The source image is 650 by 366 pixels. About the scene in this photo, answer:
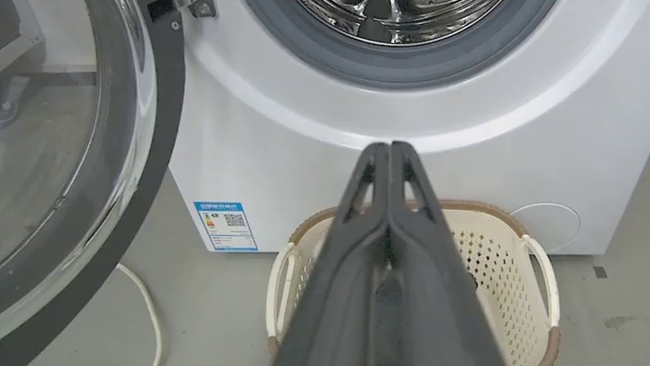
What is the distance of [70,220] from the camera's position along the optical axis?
0.354m

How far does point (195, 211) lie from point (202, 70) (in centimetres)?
23.7

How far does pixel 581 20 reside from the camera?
38.8cm

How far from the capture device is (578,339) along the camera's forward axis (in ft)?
1.838

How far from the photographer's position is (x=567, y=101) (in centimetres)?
43.3

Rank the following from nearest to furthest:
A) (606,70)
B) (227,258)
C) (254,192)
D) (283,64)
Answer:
(606,70) → (283,64) → (254,192) → (227,258)

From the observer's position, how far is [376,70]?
47.9 centimetres

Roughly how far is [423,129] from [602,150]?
0.215m

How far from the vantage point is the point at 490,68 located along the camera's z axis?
0.446 m

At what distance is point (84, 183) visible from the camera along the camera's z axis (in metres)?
0.365

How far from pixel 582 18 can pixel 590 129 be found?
13.4 cm

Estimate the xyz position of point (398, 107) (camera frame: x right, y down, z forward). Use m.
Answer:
(0.085, -0.087, 0.500)

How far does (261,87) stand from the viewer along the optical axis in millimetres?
514

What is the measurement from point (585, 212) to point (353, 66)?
1.205ft

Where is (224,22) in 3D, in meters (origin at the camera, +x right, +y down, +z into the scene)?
(-0.106, -0.169, 0.467)

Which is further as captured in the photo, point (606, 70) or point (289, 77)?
point (289, 77)

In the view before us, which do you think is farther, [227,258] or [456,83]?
[227,258]

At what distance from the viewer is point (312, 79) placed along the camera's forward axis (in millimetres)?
497

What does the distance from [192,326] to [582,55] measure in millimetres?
621

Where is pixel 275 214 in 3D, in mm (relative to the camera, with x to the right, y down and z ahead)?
(-66, 44, 641)

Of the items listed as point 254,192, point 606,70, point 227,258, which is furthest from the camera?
point 227,258

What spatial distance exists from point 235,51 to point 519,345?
457 mm

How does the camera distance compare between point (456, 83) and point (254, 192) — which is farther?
point (254, 192)
